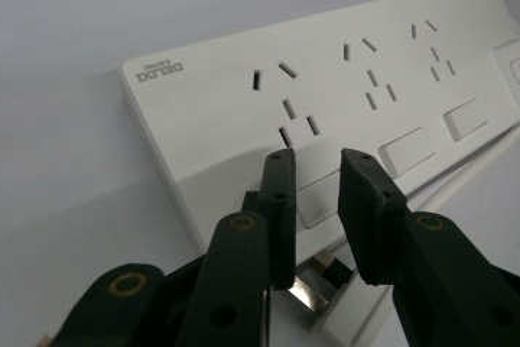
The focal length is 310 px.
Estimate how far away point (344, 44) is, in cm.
13.6
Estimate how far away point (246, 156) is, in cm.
11.0
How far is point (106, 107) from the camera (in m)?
0.117
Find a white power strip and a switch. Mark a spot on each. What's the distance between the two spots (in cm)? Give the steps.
White power strip: pixel (395, 78), depth ≈ 14.4 cm
Switch: pixel (465, 119), depth ≈ 15.7 cm
Difference in the image plane ≈ 4.3 cm
Depth difference = 15.7 - 14.4 = 1.3 cm
Straight-line distance = √(difference in the image plane² + depth difference²) = √(4.3² + 1.3²) = 4.5 cm
